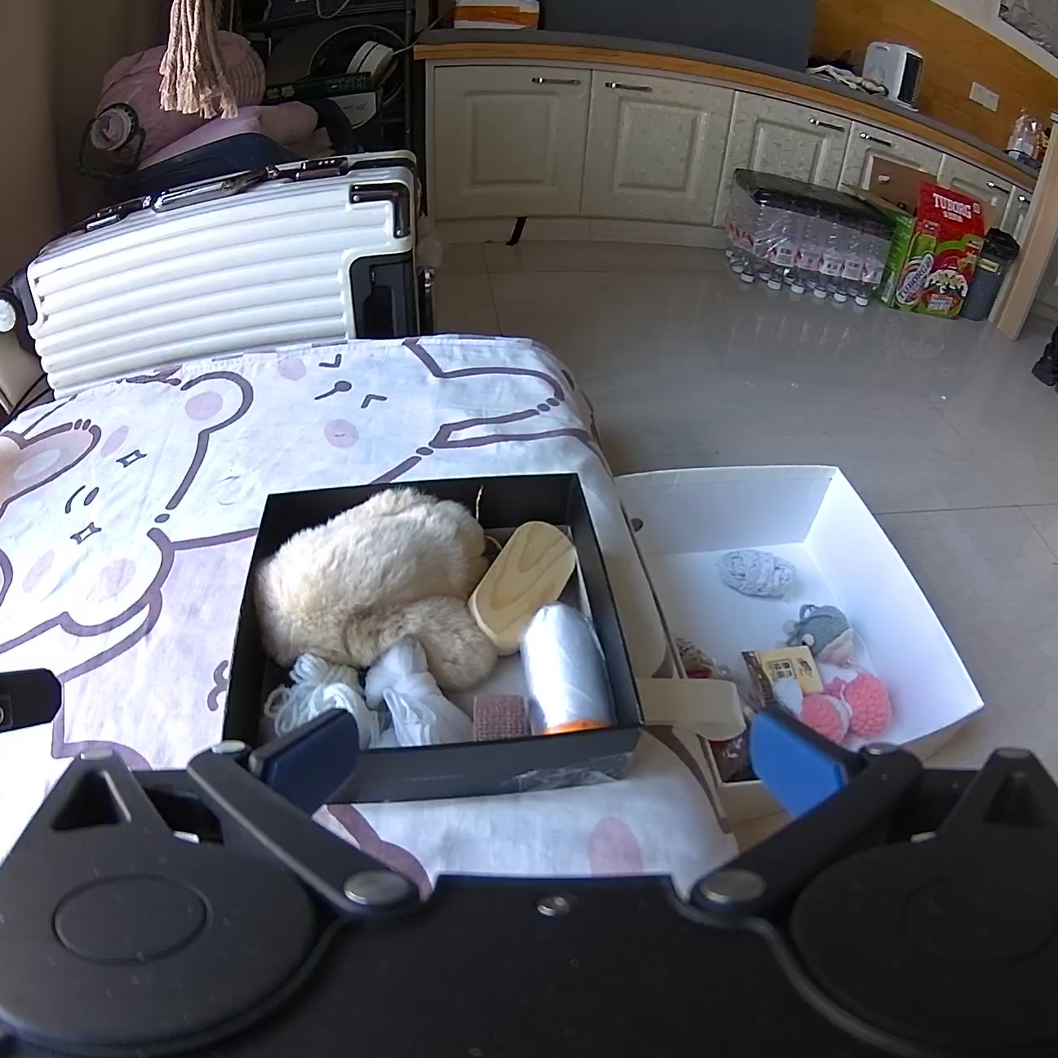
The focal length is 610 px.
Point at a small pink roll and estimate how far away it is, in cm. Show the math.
Position in the image: (500, 712)
Edge pixels: (472, 717), (526, 713)
Apparent size = √((526 - 472)² + (717 - 713)²) = 54 px
Real size ≈ 2.8 cm
Depth = focal length × real size / apparent size = 610 × 2.8 / 54 = 31.6 cm
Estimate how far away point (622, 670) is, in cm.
29.9
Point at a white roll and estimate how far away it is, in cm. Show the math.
Position in the image: (564, 667)
Edge pixels: (524, 674), (602, 661)
Apparent size = √((602 - 524)² + (674 - 661)²) = 79 px
Real size ≈ 4.3 cm
Depth = focal length × real size / apparent size = 610 × 4.3 / 79 = 33.2 cm
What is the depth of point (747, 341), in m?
1.08
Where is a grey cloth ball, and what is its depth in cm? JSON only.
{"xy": [756, 571], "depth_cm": 62.0}
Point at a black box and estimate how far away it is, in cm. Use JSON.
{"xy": [466, 765], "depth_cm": 26.9}
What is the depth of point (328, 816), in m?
0.29
